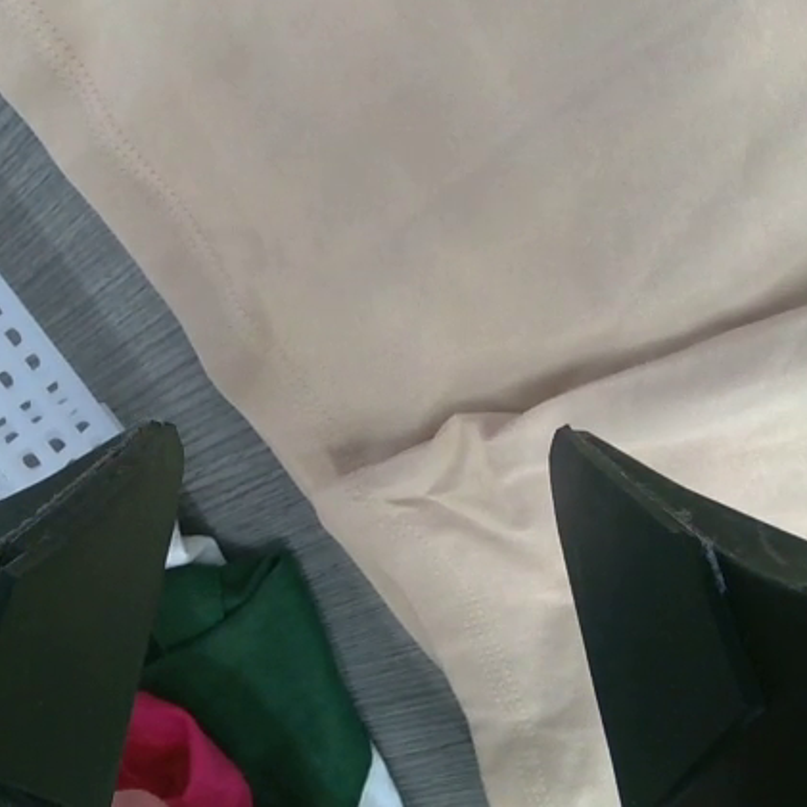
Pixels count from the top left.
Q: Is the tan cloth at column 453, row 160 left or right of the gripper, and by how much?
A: Just about 0.8 inches to the right.
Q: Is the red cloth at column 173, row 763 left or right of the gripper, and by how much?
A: Just about 2.4 inches to the left.
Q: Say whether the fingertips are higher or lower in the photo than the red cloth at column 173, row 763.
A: The fingertips are higher in the photo.
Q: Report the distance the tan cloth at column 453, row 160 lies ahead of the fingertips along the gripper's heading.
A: That'd be 2.8 inches.
